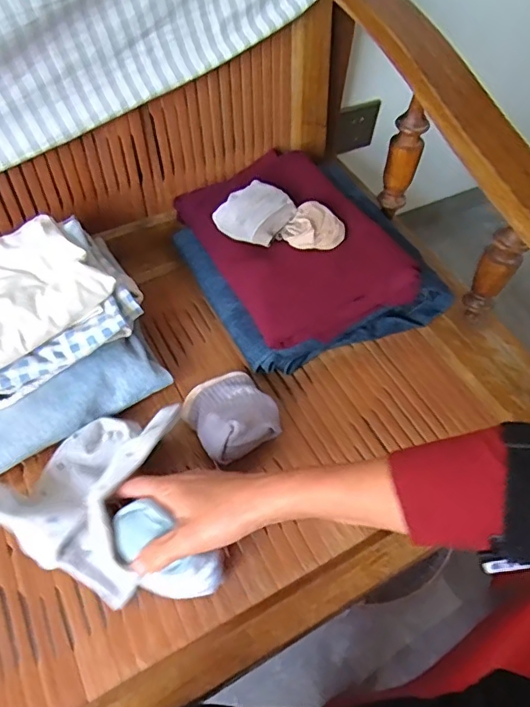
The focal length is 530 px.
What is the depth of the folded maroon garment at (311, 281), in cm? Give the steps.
Endpoints: (247, 167), (356, 323)
Real size ~ 22.3 cm
Size in the image = sqrt((356 - 247)**2 + (323 - 167)**2) = 190 px
Depth = focal length * real size / size in the image = 530 * 22.3 / 190 = 62.2 cm
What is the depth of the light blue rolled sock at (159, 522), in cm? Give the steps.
Endpoints: (113, 516), (214, 592)
Real size ~ 10.3 cm
Size in the image = sqrt((214 - 113)**2 + (592 - 516)**2) = 126 px
Depth = focal length * real size / size in the image = 530 * 10.3 / 126 = 43.3 cm
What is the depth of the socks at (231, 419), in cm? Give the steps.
Endpoints: (201, 445), (275, 402)
Real size ~ 8.6 cm
Size in the image = sqrt((275 - 201)**2 + (445 - 402)**2) = 86 px
Depth = focal length * real size / size in the image = 530 * 8.6 / 86 = 53.0 cm
